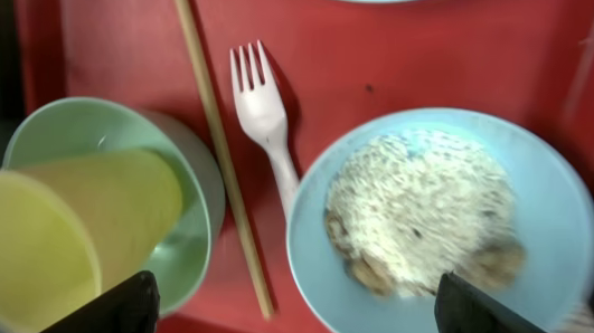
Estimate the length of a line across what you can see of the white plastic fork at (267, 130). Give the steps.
Real span ≈ 2.1 cm
Edges: (249, 137), (286, 124)
Apparent span = √((286 - 249)² + (137 - 124)²) = 39 px
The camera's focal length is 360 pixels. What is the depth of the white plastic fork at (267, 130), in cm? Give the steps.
Depth = focal length × real span / apparent span = 360 × 2.1 / 39 = 19.4 cm
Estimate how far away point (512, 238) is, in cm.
18.0
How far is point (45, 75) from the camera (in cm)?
21.2
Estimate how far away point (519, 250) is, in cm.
17.8
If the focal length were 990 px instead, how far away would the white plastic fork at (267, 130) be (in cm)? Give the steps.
Depth = focal length × real span / apparent span = 990 × 2.1 / 39 = 53.3 cm
